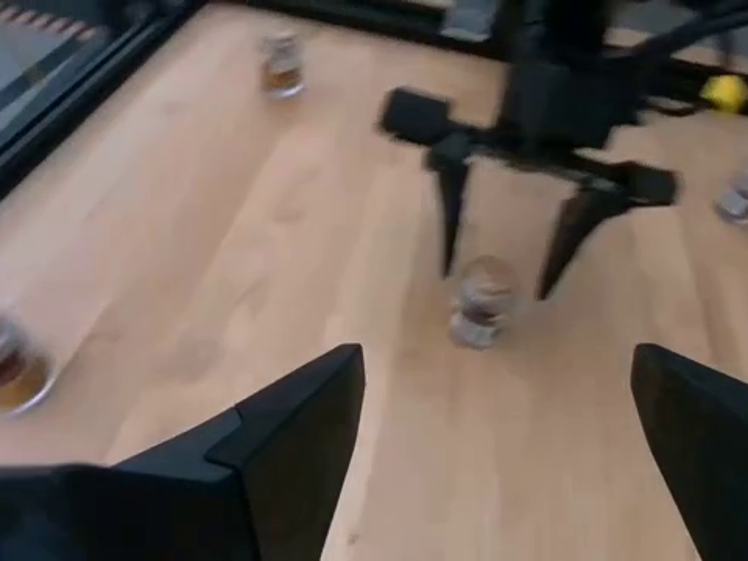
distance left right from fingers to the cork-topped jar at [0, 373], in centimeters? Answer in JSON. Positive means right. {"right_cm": -23.9}
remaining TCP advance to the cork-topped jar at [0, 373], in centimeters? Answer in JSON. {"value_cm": 12.6}
